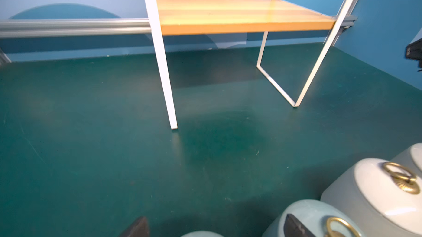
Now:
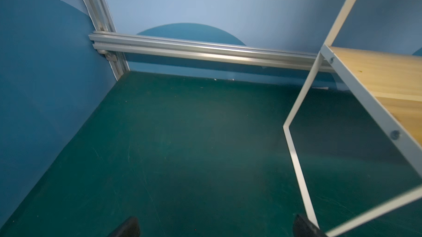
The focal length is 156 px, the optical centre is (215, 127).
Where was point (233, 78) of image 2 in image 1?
[127, 53]
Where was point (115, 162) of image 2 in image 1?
out of view
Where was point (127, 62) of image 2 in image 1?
[6, 55]
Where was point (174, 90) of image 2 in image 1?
[63, 68]
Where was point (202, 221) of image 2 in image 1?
[80, 142]
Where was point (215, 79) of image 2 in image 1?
[108, 56]
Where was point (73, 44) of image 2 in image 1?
out of view
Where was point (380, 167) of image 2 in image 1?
[233, 84]
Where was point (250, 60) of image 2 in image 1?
[131, 29]
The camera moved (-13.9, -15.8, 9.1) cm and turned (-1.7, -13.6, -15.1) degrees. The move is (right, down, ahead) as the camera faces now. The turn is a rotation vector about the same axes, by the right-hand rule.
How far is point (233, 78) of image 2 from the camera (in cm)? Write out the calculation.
Match in image 1: (127, 53)
Lens distortion: small
Corrected for the turn = (127, 53) rotated by (1.7, 13.6, 15.1) degrees = (190, 39)
Shift in x = 190 - 233 = -43 px
Pixels from centre = 190 - 215 = -25 px
Depth = (focal length * move right - pixels from centre * move ahead) / shift = (156 * (-13.9) - (-25) * 9.1) / (-43) = (-2168.4 - (-227.5)) / (-43) = -1940.9 / (-43) = 45.1 cm
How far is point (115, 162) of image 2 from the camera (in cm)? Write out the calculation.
Match in image 1: out of view, so can't triangulate
Depth by eye ≈ 26.1 cm
